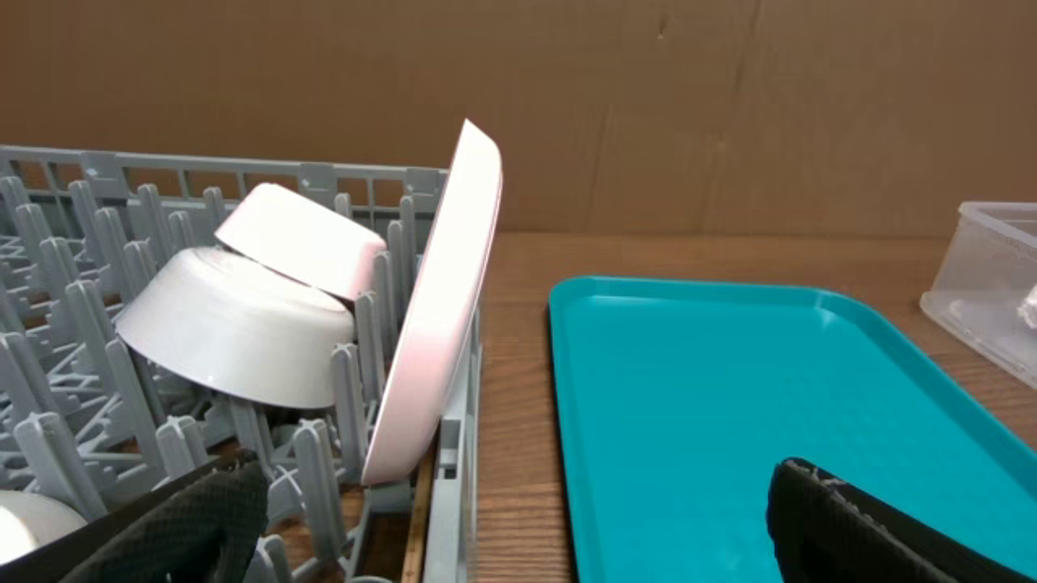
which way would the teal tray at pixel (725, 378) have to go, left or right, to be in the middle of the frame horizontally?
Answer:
left
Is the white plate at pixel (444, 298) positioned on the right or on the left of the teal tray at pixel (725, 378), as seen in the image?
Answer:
left
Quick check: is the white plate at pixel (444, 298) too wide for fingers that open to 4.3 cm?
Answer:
No.
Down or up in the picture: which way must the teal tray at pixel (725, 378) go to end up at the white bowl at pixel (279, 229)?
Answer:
up
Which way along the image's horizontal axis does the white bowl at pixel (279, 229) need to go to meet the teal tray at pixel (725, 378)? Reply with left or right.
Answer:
right
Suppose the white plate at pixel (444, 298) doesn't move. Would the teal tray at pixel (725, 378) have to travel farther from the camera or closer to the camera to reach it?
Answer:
closer
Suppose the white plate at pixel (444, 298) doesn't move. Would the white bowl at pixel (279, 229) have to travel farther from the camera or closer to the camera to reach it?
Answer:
closer
